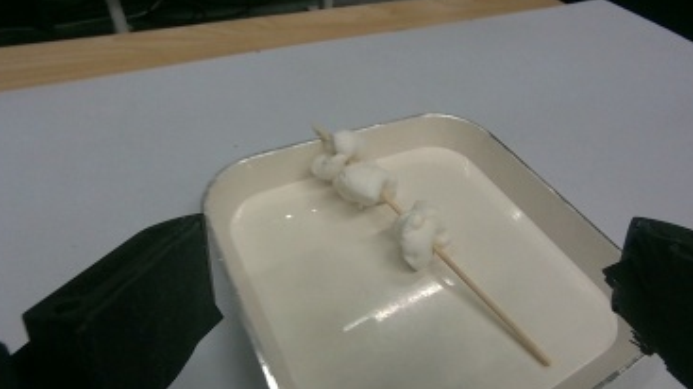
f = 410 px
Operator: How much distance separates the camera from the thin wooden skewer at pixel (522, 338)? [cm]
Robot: Around 16.0 centimetres.
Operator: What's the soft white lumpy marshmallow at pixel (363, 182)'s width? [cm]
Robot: Somewhere near 2.0 centimetres.
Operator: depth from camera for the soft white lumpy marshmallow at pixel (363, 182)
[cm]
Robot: Close to 19.2 centimetres.
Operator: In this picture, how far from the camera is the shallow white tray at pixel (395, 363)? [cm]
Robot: The camera is 15.0 centimetres from the shallow white tray at pixel (395, 363).
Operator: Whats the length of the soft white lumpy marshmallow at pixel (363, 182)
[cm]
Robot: 3.0 centimetres end to end.
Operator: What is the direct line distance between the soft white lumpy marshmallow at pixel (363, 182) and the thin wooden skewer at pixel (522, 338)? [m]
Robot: I get 0.095 metres.
